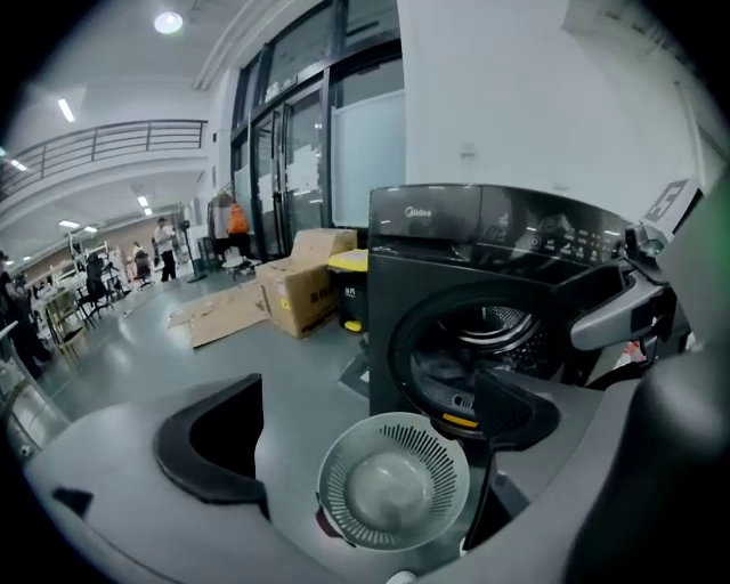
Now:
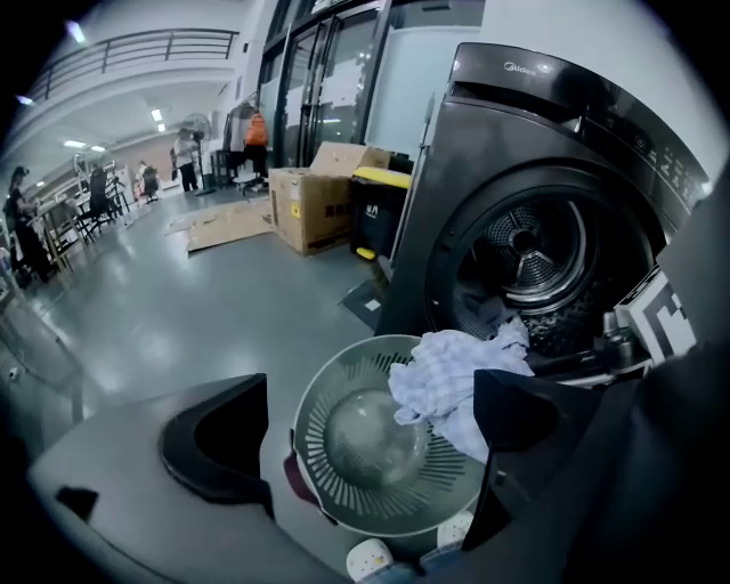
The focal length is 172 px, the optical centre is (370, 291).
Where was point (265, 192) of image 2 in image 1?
[253, 275]
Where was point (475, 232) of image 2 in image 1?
[413, 339]
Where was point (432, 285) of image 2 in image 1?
[397, 374]
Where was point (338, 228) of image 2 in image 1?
[325, 308]
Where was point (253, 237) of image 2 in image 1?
[251, 327]
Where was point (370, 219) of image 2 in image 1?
[350, 298]
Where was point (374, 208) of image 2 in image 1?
[351, 289]
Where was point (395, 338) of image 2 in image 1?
[379, 416]
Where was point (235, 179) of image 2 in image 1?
[224, 264]
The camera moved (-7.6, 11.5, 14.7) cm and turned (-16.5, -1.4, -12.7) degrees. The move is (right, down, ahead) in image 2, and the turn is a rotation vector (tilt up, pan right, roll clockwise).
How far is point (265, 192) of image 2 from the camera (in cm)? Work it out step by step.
Match in image 1: (253, 275)
Lens distortion: too large to triangulate
Depth ≈ 215.4 cm
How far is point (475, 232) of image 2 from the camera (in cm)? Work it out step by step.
Match in image 1: (413, 339)
Lens distortion: too large to triangulate
Depth ≈ 24.9 cm
